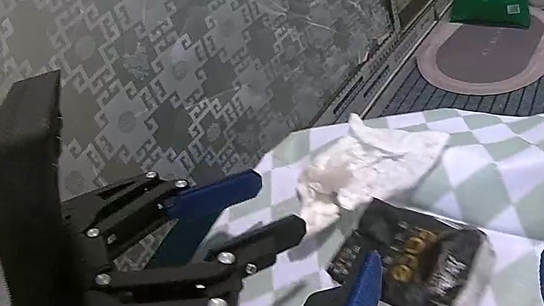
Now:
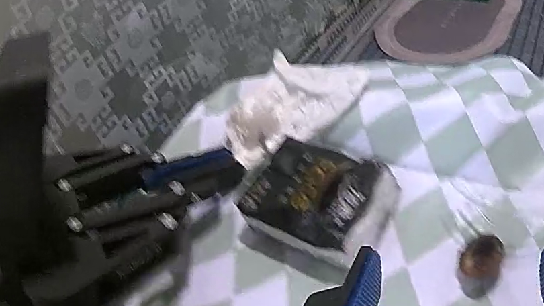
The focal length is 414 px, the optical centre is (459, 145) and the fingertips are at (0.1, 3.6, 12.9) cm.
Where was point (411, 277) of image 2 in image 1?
out of view
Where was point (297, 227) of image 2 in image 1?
[403, 300]
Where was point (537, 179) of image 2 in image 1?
out of view
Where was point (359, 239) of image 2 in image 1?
out of view
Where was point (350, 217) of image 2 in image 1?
[451, 286]
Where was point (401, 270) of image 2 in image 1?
out of view
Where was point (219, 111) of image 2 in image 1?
[288, 163]
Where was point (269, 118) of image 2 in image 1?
[342, 174]
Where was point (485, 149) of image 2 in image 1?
out of view
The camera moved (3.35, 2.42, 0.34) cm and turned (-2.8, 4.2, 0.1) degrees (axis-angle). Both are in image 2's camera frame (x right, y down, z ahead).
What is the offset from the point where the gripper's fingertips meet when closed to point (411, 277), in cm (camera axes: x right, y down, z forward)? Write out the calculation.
Same point in image 1: out of view, so can't triangulate
Estimated depth ≈ 18.2 cm
Right of the camera ≈ -2.2 cm
Down from the camera ≈ 6.0 cm
From the fingertips = (right, down, depth) - fingertips = (-2.2, 6.0, 18.2) - (0.1, 3.6, 12.9) = (-2.3, 2.4, 5.3) cm
Between the fingers? no
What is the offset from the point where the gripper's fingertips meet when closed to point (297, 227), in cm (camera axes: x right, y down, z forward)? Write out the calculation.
Same point in image 1: (403, 300)
Lens distortion: too large to triangulate
Estimated depth ≈ 17.7 cm
Right of the camera ≈ -7.4 cm
Down from the camera ≈ 3.7 cm
From the fingertips = (right, down, depth) - fingertips = (-7.4, 3.7, 17.7) - (0.1, 3.6, 12.9) = (-7.5, 0.1, 4.8) cm
Between the fingers? no
